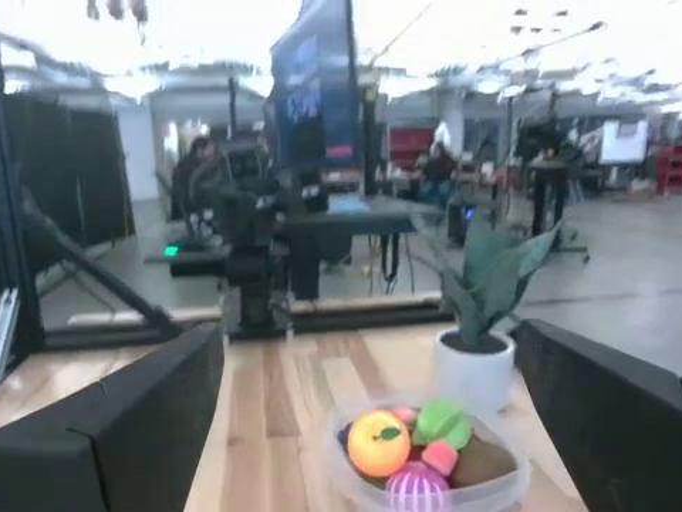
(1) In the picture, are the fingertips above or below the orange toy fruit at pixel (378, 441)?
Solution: The fingertips appear above the orange toy fruit at pixel (378, 441) in the picture.
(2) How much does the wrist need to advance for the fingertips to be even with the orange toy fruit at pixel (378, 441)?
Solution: The orange toy fruit at pixel (378, 441) is 20.5 centimeters ahead.
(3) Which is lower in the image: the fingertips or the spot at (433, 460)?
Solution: In the image, the spot at (433, 460) appears lower than the fingertips.
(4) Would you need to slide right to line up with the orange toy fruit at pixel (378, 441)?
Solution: yes
